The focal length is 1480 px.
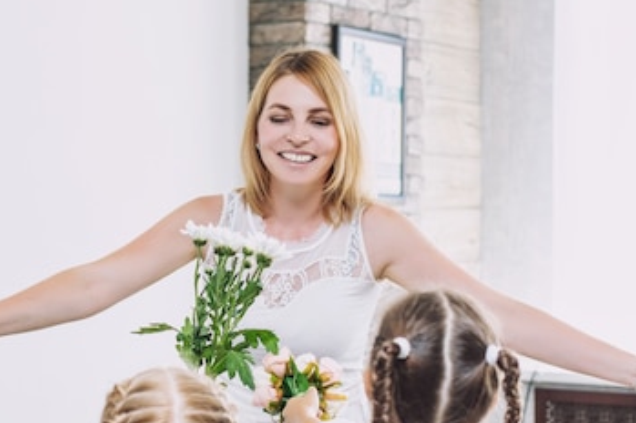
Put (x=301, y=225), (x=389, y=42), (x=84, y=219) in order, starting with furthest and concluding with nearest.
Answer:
(x=389, y=42) > (x=84, y=219) > (x=301, y=225)

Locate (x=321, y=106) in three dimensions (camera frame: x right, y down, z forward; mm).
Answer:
(7, -199, 2826)

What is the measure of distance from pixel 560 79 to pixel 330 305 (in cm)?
346

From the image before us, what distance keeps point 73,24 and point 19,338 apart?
95cm

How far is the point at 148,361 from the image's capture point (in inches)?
185

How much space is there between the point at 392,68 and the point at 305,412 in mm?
3278

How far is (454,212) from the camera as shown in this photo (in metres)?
6.00

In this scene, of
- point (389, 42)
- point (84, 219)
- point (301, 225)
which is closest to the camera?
point (301, 225)

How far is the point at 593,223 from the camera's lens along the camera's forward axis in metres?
5.97

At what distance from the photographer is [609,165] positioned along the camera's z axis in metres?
5.94

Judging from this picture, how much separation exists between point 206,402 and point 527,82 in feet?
14.0

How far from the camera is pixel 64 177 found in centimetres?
434

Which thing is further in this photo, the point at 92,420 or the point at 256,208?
the point at 92,420

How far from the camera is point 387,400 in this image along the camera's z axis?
2.06m

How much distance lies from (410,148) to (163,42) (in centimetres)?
121

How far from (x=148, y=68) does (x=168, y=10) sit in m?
0.23

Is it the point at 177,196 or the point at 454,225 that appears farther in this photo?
the point at 454,225

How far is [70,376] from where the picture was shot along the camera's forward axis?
14.4 ft

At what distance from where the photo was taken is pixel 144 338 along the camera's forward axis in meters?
4.71

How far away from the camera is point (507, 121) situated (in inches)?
242

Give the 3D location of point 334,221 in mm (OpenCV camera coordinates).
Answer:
(31, 19, 2826)

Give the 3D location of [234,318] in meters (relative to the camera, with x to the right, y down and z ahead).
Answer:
(-0.14, 0.18, 2.49)
